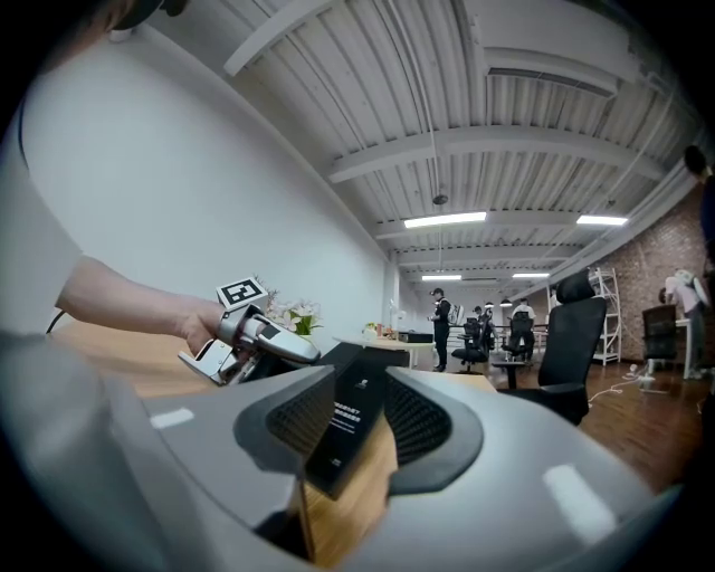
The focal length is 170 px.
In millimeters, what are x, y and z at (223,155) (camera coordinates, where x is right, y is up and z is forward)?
(-1111, 1063, 945)

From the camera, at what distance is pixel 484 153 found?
1526 mm

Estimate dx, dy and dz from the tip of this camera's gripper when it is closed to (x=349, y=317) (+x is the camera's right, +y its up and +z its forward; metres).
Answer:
(-0.171, -0.487, 2.665)

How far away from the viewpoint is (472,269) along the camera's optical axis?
4.673m

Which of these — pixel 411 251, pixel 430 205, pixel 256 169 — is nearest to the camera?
pixel 256 169

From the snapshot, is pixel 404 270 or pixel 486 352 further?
pixel 404 270

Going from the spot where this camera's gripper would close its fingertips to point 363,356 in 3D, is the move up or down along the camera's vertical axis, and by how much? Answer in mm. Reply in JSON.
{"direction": "down", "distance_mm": 49}

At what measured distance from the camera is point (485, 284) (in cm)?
459.9

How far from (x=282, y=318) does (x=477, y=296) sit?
19.018ft

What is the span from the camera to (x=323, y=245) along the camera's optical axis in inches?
85.85

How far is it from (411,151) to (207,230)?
2086 mm

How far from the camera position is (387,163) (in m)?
1.747

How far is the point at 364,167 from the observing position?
182.8cm

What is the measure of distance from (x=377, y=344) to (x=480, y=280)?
5.062m

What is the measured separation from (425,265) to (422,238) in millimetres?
1071

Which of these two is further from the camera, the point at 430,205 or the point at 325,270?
the point at 430,205

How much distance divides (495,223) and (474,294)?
2902 millimetres

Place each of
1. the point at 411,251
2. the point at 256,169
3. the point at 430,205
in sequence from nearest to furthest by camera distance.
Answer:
the point at 256,169 < the point at 430,205 < the point at 411,251

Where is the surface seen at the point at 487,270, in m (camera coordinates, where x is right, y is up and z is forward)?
(3.983, 0.456, 4.507)

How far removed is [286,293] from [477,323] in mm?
4472

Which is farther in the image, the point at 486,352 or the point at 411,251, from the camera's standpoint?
the point at 411,251

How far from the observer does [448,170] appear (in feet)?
6.430

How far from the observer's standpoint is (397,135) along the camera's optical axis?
1610mm

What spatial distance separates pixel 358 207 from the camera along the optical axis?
286.2cm

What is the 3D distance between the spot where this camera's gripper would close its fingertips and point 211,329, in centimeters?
21.2

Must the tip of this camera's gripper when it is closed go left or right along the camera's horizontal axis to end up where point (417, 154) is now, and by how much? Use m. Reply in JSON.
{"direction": "right", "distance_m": 0.652}

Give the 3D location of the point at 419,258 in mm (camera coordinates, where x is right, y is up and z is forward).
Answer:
(1605, 724, 4354)
